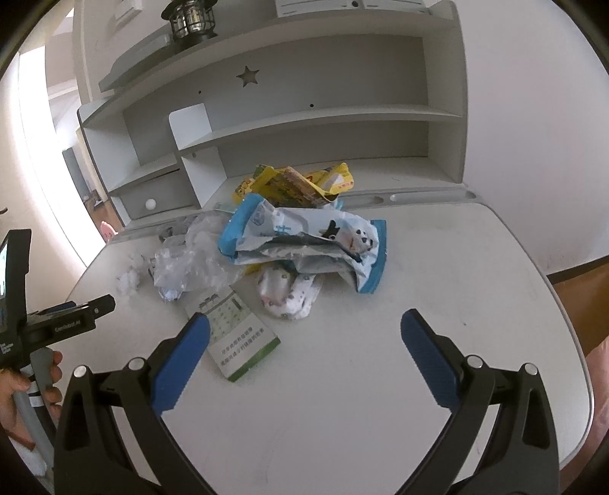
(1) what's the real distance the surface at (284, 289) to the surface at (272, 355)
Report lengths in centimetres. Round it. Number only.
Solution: 6
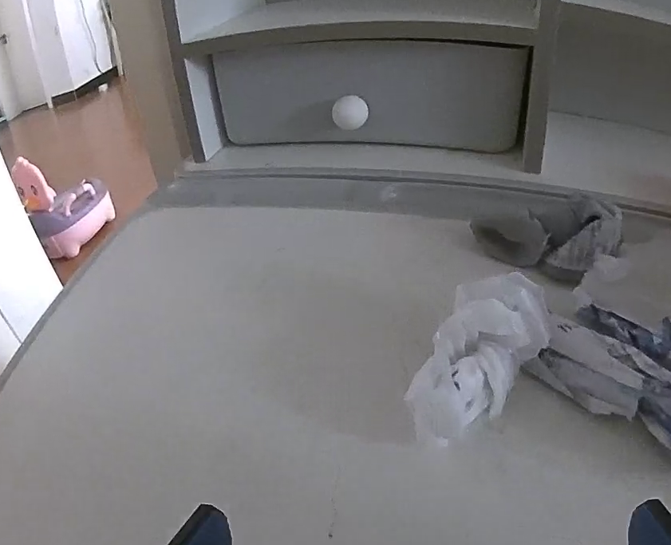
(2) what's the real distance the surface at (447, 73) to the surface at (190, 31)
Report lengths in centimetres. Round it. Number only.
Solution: 17
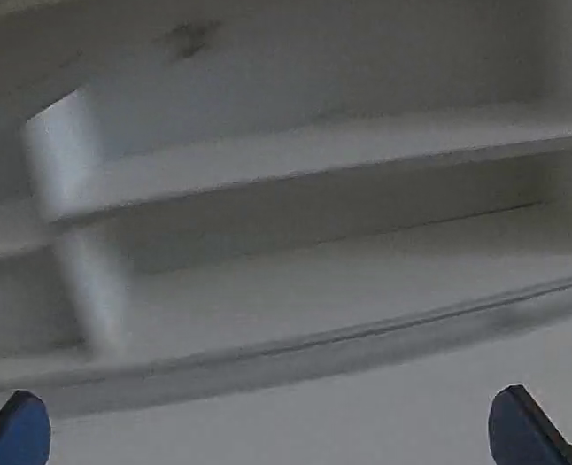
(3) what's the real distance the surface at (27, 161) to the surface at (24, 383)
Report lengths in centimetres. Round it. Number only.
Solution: 22
